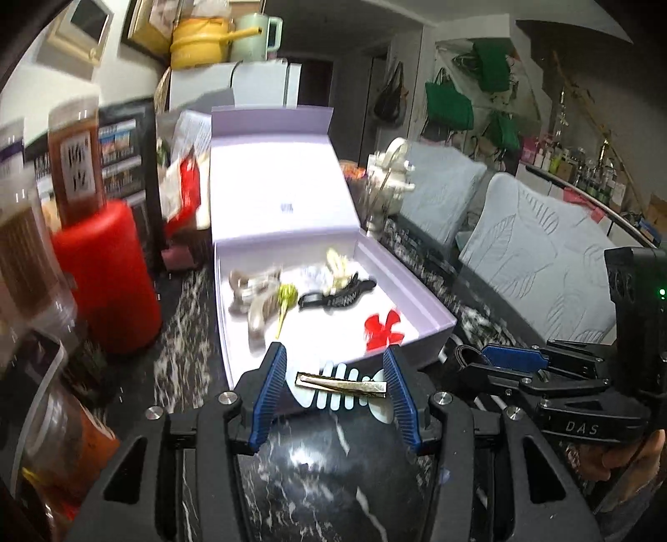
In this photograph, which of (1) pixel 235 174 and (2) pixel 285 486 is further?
(1) pixel 235 174

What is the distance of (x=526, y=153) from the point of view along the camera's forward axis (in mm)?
1184

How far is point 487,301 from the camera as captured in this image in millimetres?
375

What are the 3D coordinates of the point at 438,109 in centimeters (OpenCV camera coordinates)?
(78.9, -128.2, 145.9)

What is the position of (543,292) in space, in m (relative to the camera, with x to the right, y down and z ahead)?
(0.436, 0.021, 0.393)

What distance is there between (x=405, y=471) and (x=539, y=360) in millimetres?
141

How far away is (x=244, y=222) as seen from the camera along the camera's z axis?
336 mm

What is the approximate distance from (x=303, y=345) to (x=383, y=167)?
0.469 m

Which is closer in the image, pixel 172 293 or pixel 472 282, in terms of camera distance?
pixel 172 293

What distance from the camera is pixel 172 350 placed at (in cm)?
23.7

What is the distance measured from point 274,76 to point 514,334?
1.073m

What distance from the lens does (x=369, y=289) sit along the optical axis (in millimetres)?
351

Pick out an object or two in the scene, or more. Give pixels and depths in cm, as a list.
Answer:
- box lid (283, 200): 36.6 cm
- yellow-green flower pin (286, 298): 30.2 cm
- red bow clip (384, 329): 26.5 cm
- white fishbone hair clip (343, 387): 11.4 cm

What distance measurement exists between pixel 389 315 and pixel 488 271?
1.255 ft

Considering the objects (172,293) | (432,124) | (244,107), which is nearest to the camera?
(172,293)

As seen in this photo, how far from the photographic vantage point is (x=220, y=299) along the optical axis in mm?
251

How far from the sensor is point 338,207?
39.4 centimetres

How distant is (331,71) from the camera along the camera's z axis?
9.193 feet
